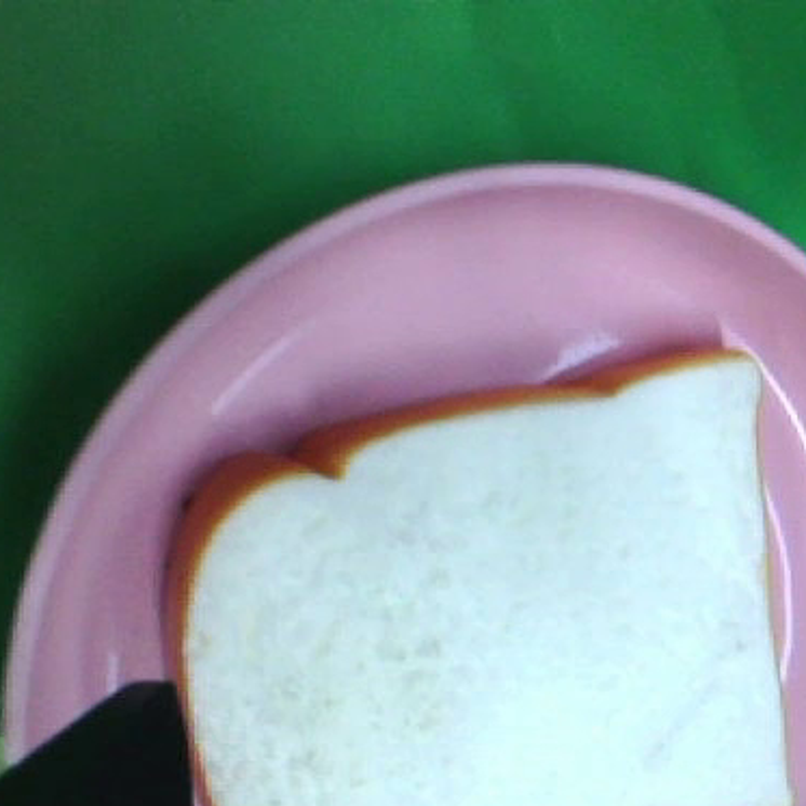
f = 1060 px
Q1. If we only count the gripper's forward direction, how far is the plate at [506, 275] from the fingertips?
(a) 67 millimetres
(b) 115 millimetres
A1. b

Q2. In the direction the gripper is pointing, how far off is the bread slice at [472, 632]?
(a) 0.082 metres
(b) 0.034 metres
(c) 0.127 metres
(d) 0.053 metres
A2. a

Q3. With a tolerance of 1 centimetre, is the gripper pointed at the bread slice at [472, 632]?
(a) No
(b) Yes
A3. a

